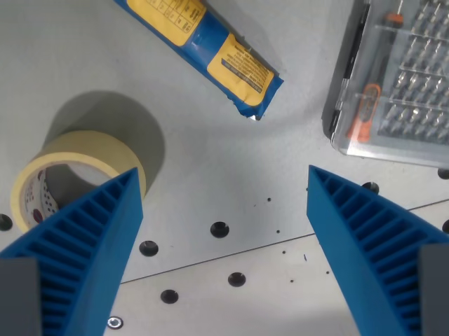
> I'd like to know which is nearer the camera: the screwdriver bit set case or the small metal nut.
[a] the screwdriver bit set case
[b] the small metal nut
a
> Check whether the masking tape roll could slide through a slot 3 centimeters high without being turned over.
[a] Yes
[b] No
b
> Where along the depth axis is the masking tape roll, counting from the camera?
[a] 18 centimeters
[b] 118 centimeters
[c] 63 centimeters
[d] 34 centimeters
d
